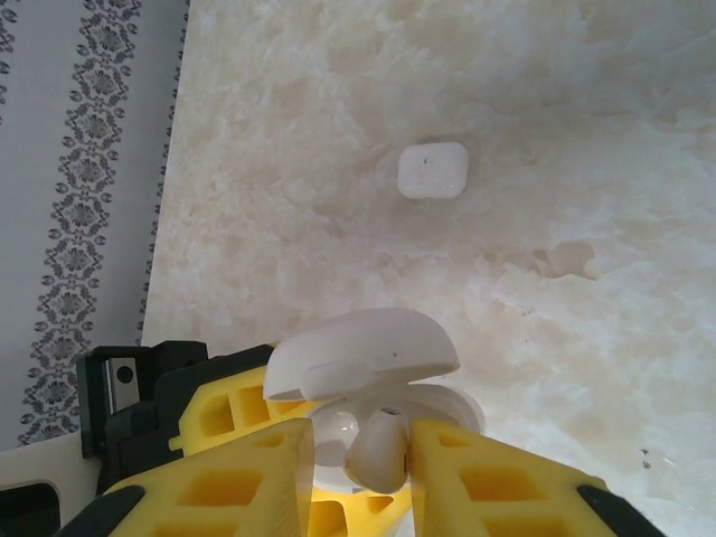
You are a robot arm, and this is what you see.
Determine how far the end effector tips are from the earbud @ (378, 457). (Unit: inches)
~0.2 in
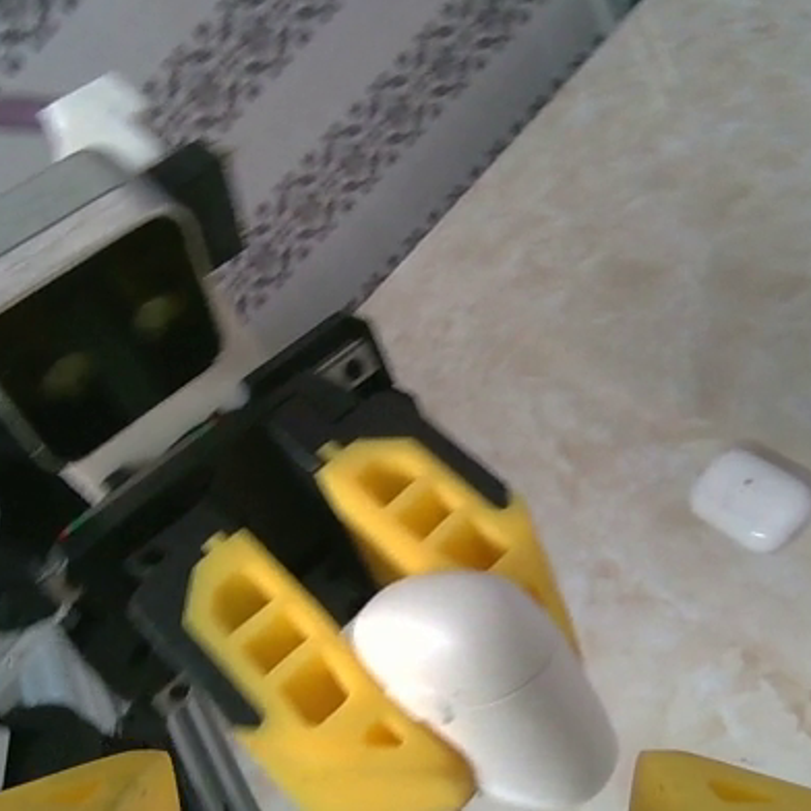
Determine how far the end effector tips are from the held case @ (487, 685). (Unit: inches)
~1.3 in
